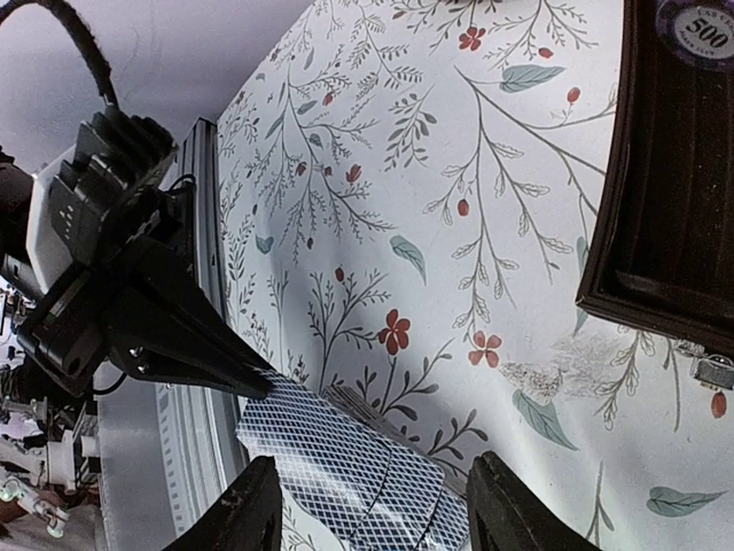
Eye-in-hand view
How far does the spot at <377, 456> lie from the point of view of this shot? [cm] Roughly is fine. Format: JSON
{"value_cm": 14}
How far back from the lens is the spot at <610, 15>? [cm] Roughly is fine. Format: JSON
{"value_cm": 13}
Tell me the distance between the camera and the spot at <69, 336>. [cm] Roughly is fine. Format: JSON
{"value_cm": 12}
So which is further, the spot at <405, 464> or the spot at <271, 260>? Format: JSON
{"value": "spot at <271, 260>"}
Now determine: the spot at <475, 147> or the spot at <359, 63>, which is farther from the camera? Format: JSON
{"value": "spot at <359, 63>"}
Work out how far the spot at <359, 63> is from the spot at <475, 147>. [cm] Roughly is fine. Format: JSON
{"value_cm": 13}
